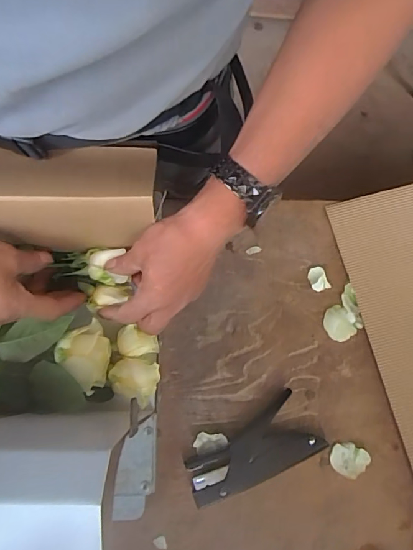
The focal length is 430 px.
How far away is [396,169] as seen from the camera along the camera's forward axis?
1.372 meters

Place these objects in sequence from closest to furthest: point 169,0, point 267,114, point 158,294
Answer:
point 169,0
point 267,114
point 158,294

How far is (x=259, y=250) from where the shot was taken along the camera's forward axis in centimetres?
53.0

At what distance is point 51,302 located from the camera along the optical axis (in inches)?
15.75

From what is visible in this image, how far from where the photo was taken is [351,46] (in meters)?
0.296

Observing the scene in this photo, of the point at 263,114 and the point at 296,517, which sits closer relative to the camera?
the point at 263,114

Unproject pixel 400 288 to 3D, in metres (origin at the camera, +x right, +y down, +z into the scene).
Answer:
(0.233, 0.016, 0.514)

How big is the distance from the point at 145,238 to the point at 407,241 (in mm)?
335

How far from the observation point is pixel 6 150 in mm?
382

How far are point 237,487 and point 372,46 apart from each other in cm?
41.6

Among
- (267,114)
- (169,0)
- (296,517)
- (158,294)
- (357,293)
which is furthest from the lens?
(357,293)

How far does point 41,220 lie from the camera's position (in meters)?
0.386

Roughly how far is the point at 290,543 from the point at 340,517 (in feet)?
0.200

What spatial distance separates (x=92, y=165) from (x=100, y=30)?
15.3 centimetres

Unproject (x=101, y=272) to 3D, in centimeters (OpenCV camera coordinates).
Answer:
(-10.9, -0.2, 44.3)

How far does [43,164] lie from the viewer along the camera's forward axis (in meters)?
0.379

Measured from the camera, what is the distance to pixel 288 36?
33.0 centimetres

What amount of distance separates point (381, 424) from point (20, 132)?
0.470 m

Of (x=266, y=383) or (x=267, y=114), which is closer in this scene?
(x=267, y=114)

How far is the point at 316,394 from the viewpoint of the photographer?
48.8cm

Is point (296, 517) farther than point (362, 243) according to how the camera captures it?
No

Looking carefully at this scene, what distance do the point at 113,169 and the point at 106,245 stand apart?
9.0cm

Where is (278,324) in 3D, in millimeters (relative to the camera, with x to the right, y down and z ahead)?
(86, 60, 507)
